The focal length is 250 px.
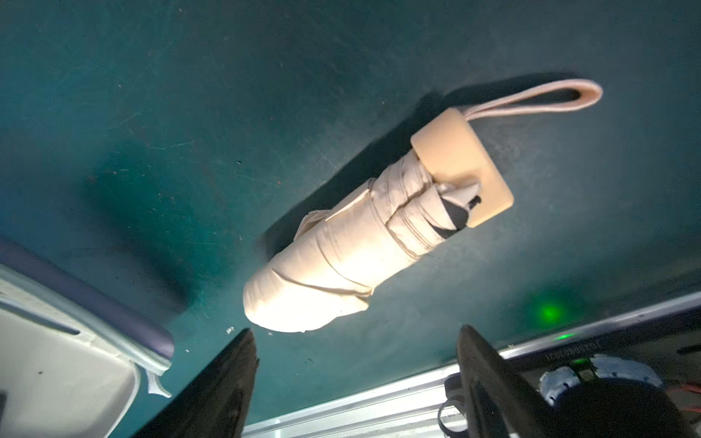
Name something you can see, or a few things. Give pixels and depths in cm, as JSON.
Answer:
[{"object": "cream umbrella", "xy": [353, 258], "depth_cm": 12.6}]

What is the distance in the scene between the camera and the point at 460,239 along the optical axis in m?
0.15

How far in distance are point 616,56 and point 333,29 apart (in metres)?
0.12

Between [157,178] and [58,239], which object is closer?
[157,178]

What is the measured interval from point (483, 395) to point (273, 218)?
14.1cm

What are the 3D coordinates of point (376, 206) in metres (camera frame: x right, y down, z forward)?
(0.014, -0.003, 0.120)

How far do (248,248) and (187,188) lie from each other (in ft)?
0.19

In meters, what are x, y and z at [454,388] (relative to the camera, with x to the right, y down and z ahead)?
(0.086, 0.135, 0.201)

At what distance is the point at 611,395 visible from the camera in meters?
0.15

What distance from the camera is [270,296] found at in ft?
0.47

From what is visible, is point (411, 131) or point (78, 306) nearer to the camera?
point (411, 131)

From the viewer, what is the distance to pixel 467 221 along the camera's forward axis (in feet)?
0.39

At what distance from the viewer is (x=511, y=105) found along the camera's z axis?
113 millimetres

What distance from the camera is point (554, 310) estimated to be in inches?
6.35

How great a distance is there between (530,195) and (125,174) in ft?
0.86

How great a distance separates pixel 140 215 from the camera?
7.52 inches

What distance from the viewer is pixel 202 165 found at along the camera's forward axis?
161 millimetres

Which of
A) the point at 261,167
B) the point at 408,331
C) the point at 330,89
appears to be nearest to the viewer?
the point at 330,89
